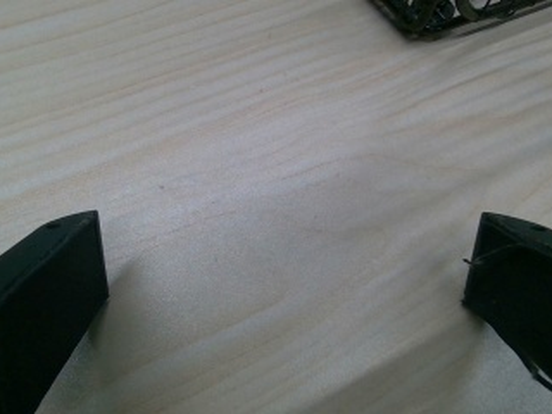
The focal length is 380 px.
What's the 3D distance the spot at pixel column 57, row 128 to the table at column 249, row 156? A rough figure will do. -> 6 centimetres
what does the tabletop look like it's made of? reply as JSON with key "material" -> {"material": "wood"}
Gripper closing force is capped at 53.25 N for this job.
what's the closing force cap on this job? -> The closing force cap is 53.25 N.
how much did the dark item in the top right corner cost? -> The photo doesn't show what it cost, so I can't tell.
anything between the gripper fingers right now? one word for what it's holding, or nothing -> Nothing
